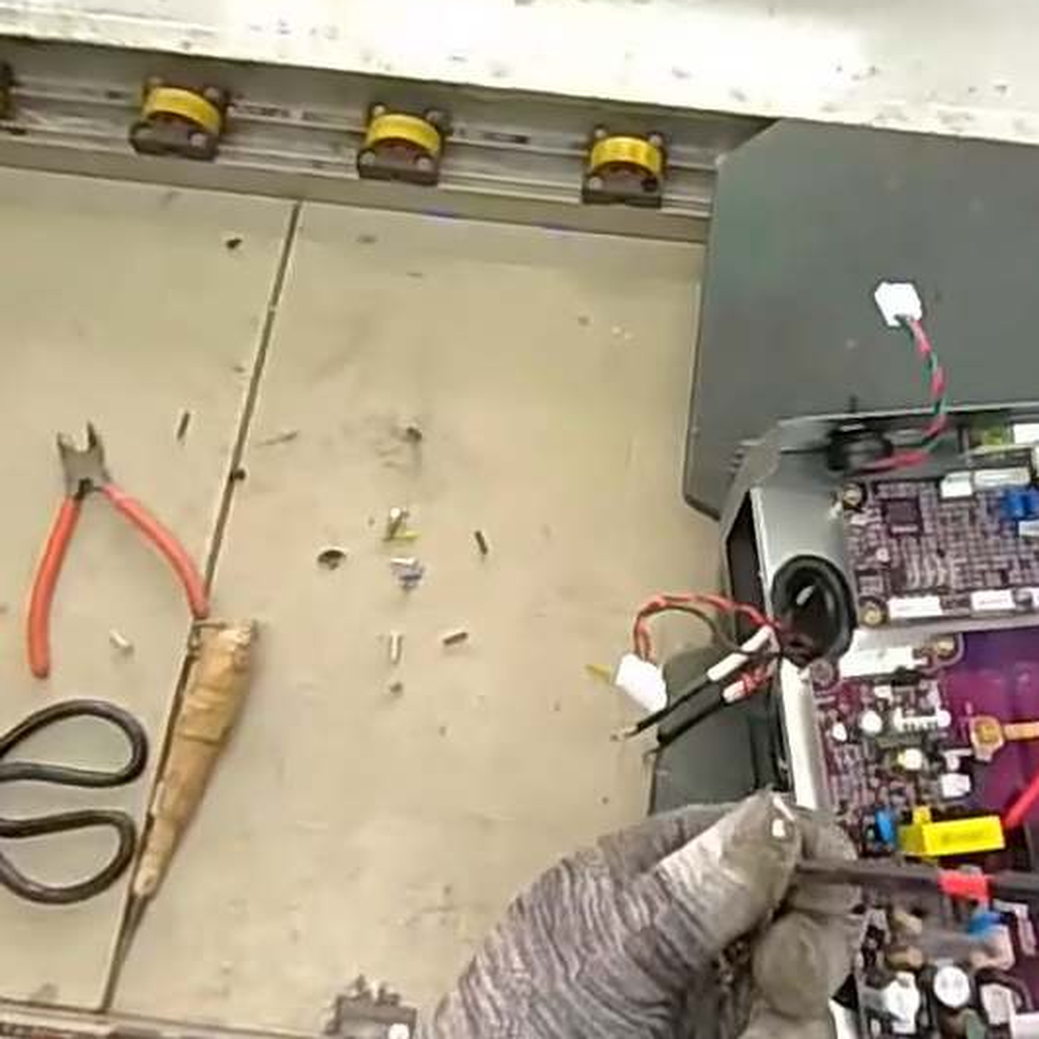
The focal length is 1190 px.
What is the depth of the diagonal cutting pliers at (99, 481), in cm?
71.9
